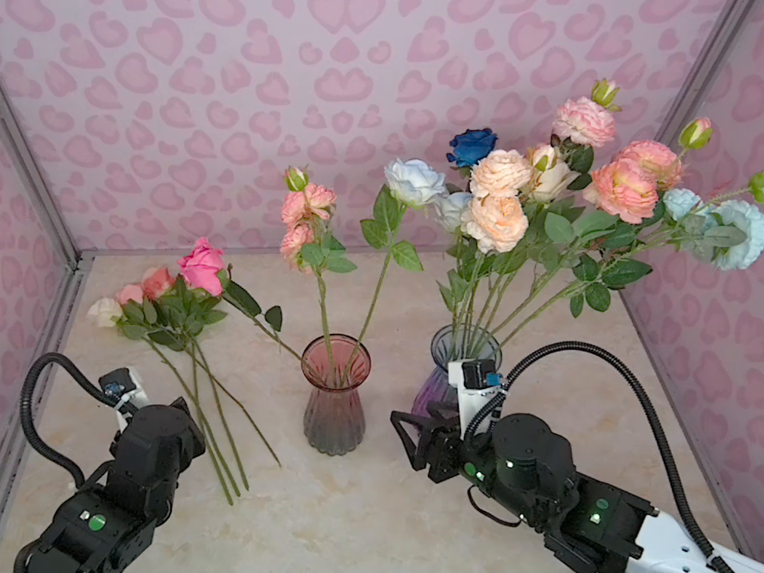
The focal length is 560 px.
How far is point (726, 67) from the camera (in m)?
0.918
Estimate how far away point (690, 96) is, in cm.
96.3
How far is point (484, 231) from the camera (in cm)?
67.5
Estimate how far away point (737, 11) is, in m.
0.854
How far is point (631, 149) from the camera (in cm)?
66.5
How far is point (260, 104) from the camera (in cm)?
101.4
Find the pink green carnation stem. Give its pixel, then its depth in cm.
(634, 187), 60.5 cm
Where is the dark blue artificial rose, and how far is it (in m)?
(467, 148), 0.761 m
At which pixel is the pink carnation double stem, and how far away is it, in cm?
(579, 124), 67.6 cm
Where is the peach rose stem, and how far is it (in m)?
(496, 222), 0.666 m
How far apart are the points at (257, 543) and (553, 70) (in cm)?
91.2
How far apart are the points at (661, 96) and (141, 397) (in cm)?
99.6
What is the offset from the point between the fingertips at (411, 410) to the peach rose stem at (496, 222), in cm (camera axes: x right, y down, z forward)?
8.6, -23.9, -8.2
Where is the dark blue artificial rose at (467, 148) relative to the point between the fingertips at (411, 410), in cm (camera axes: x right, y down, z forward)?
7.9, -35.1, 1.3
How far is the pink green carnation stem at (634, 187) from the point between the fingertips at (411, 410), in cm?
37.1
